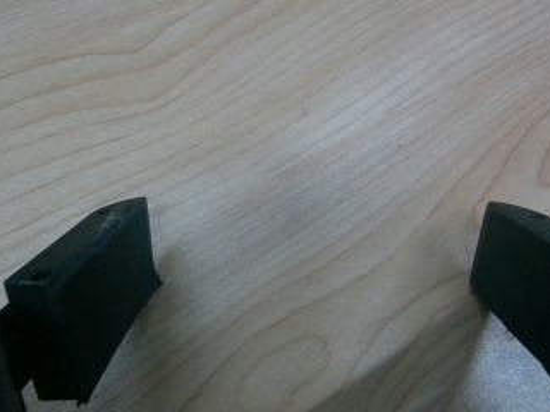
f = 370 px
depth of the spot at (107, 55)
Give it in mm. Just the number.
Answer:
132
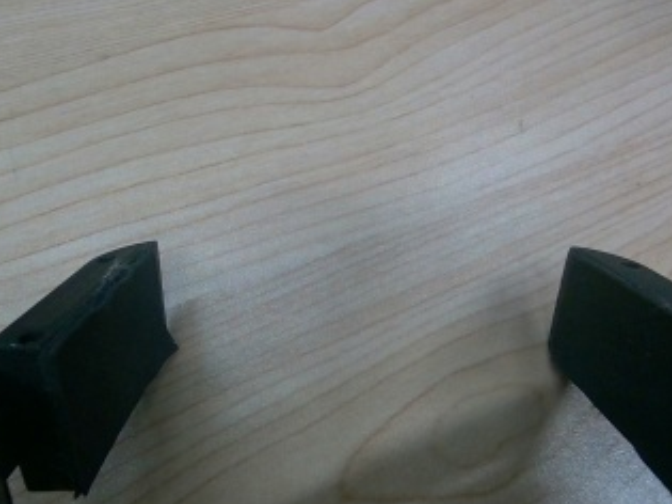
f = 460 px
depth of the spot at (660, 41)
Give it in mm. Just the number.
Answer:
146
